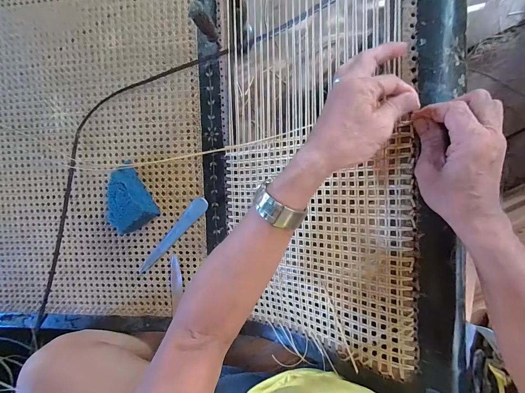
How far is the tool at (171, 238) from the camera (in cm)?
51.8
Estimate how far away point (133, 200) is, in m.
0.468
